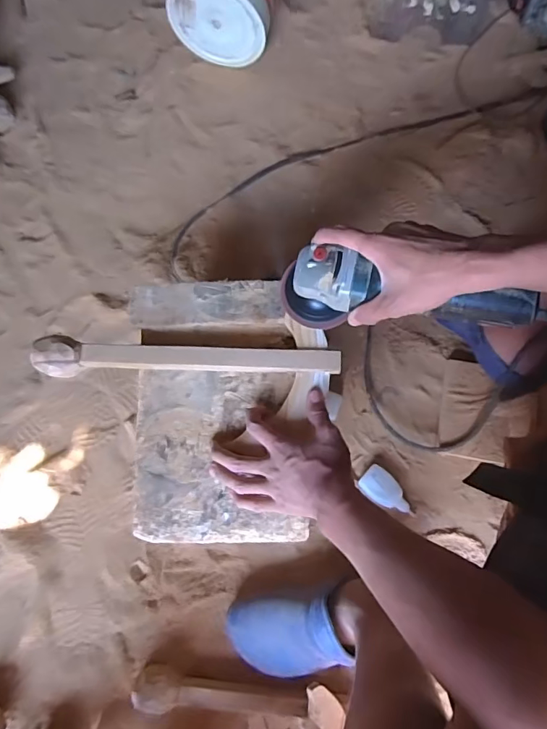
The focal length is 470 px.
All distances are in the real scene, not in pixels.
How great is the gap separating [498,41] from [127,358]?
0.931m

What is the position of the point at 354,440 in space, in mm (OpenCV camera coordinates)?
(128, 119, 722)

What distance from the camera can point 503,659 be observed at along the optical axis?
0.261 m

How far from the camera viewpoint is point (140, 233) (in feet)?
2.777

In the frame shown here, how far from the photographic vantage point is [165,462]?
1.884 feet

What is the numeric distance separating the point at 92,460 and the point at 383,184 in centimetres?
67.8

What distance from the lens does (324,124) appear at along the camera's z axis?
889 millimetres

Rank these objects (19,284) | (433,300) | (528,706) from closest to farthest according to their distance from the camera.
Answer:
(528,706), (433,300), (19,284)

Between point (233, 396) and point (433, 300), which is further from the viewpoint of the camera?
point (233, 396)

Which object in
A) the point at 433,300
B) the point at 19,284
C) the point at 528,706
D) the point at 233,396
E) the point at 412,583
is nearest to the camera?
the point at 528,706

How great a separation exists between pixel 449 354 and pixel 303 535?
38.9 cm

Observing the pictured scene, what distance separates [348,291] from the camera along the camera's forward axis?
0.479 meters

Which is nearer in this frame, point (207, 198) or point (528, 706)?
point (528, 706)

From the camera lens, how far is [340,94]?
0.890m

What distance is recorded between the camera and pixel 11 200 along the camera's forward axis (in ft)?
2.845

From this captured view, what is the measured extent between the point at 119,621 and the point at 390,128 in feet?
3.114

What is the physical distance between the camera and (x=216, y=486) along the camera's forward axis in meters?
0.561

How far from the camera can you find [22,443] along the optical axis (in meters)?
0.759

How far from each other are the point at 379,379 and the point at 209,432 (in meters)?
0.310

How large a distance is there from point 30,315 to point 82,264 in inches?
4.81

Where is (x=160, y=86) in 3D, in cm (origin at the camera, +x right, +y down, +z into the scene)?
(-21.4, -53.3, 91.7)

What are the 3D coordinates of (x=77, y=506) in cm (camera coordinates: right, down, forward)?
(-29.9, 22.0, 73.2)
